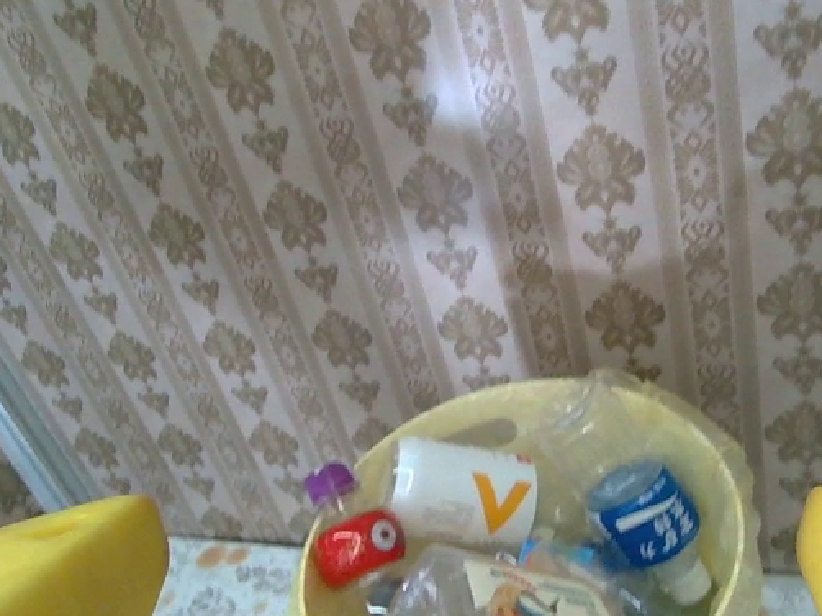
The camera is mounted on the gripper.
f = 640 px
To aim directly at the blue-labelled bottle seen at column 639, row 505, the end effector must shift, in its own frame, down.
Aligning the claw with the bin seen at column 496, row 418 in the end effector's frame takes 0.019 metres right and 0.241 metres down.
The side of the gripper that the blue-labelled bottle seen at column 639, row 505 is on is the right.
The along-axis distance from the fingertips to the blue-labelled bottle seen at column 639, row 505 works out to 0.238 metres.
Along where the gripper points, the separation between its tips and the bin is 0.342 metres.
